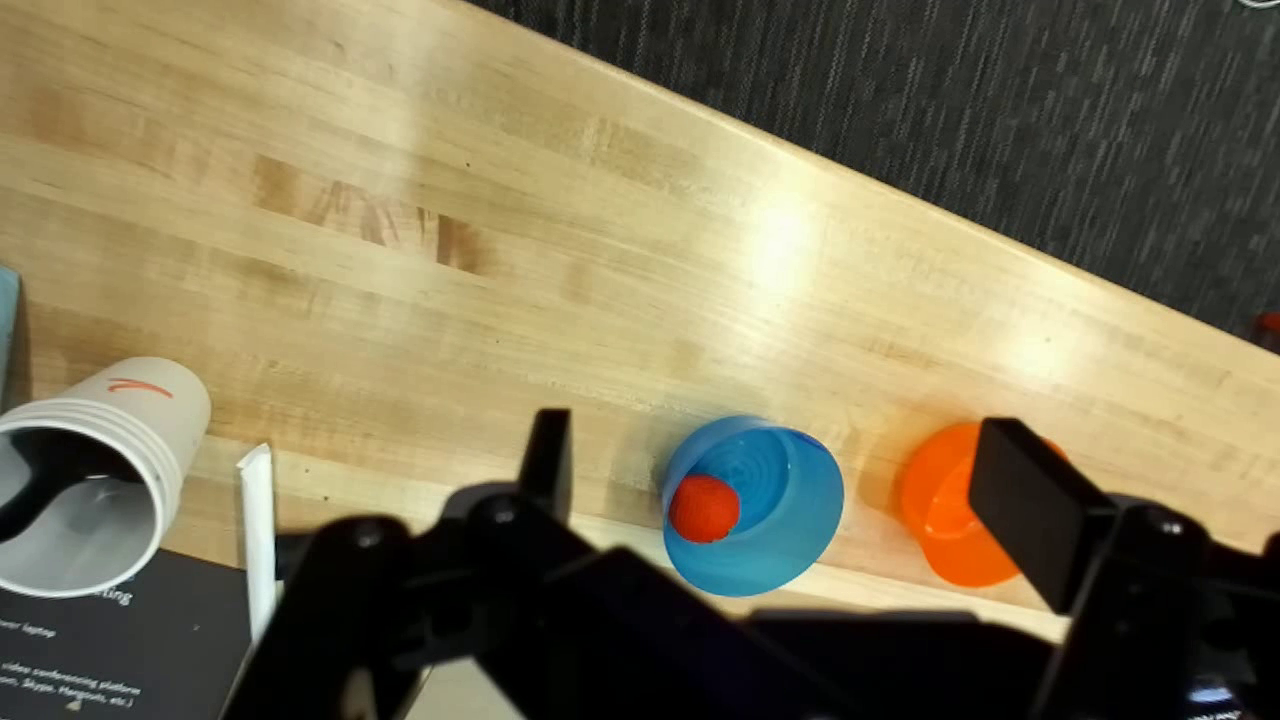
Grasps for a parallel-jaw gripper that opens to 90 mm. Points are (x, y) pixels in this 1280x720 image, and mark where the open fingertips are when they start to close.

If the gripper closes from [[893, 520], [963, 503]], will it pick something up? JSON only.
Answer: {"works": true}

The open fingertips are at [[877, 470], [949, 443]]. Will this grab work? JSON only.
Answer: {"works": false, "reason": "slips"}

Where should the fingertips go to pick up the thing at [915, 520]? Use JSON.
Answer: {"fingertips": [[889, 521], [959, 494]]}

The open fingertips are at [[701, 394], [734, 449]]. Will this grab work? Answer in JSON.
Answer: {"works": true}

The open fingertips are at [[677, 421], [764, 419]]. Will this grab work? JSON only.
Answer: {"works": false, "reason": "slips"}

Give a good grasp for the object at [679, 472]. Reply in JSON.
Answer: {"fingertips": [[702, 387], [728, 455]]}

